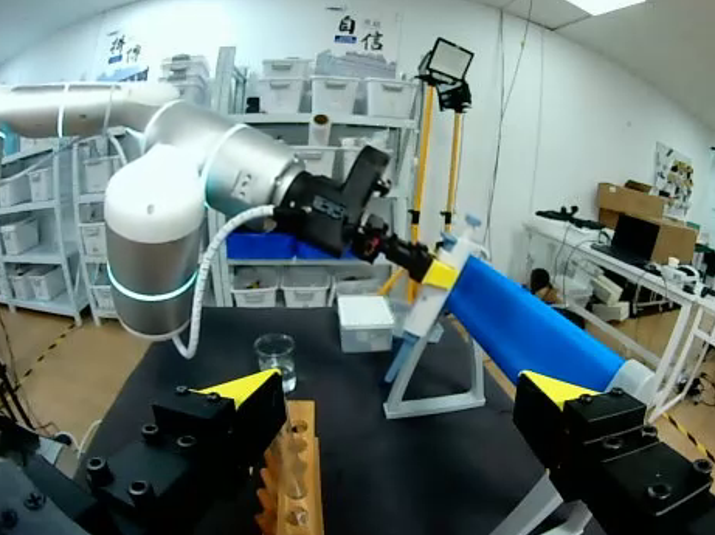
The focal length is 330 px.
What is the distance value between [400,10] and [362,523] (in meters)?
2.83

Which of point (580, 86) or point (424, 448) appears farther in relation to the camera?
point (580, 86)

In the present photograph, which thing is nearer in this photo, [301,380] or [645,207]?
[301,380]

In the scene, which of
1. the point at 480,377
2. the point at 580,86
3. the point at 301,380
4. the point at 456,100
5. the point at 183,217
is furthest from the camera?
the point at 580,86

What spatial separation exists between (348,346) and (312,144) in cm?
133.9

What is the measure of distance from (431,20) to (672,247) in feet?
9.69

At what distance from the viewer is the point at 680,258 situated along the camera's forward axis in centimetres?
200.6

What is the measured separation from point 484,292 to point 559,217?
218.8 cm

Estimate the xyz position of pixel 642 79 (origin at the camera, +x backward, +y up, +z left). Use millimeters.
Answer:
(-2220, 2229, -3229)

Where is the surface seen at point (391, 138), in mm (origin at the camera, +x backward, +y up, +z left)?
(-2098, 875, -215)

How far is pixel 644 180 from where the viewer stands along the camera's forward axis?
261.5cm

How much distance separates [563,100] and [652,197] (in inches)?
57.78

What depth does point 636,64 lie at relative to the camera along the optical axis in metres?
1.97

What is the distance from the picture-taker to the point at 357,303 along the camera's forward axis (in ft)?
2.31

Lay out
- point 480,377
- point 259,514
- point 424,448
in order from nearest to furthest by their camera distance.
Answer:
1. point 259,514
2. point 424,448
3. point 480,377

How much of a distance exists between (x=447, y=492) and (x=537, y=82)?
9.994ft

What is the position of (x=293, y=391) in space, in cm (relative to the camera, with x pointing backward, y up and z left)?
(-51.9, -20.8, 11.2)

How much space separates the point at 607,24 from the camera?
1540 mm

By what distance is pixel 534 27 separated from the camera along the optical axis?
2032mm

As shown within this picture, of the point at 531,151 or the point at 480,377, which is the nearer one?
the point at 480,377

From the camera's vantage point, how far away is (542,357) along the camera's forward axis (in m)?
0.21

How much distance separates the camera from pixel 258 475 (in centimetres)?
34.8

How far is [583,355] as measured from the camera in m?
0.17
